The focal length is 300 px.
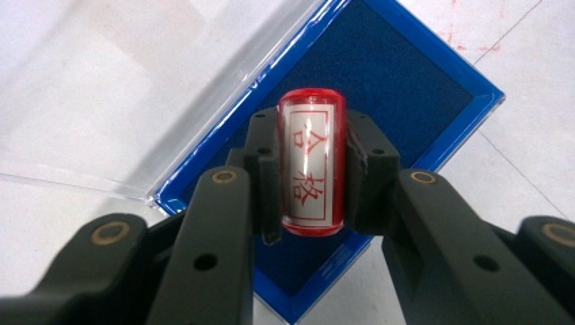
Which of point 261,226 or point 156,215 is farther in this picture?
point 156,215

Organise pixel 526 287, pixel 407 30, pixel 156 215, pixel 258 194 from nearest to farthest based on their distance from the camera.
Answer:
pixel 526 287 → pixel 258 194 → pixel 407 30 → pixel 156 215

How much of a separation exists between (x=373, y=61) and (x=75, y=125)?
144mm

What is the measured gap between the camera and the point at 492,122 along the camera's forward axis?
0.137m

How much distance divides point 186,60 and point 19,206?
0.111 meters

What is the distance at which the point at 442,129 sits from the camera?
12.3 cm

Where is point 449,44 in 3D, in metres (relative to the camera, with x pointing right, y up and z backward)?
(0.076, 0.056, -0.136)

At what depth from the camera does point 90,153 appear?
144mm

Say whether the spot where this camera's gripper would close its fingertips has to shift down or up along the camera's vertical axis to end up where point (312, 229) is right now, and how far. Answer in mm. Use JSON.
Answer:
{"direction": "down", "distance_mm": 27}

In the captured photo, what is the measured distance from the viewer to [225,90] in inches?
5.55

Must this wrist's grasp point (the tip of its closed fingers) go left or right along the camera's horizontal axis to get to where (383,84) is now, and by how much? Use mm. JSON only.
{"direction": "right", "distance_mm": 36}

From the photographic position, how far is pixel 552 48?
0.443 ft

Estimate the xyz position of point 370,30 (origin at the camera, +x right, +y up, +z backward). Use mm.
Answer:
(35, 56, -123)

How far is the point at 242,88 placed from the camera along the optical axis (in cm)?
12.6

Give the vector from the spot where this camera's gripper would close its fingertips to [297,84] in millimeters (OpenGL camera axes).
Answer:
(0, 29, -18)

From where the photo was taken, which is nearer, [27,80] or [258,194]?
[258,194]

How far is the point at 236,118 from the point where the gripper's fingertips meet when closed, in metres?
0.035

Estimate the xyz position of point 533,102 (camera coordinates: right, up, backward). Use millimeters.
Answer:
(114, 28, -136)

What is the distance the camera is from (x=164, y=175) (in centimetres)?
12.6

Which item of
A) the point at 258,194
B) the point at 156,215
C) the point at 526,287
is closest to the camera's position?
the point at 526,287

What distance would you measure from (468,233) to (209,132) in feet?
0.324

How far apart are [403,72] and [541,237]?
3.25 inches

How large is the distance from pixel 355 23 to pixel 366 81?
25 mm

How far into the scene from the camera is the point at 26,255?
14.5cm

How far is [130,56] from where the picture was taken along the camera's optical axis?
14.2 cm

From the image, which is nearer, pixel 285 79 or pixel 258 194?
pixel 258 194

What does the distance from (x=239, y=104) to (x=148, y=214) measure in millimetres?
71
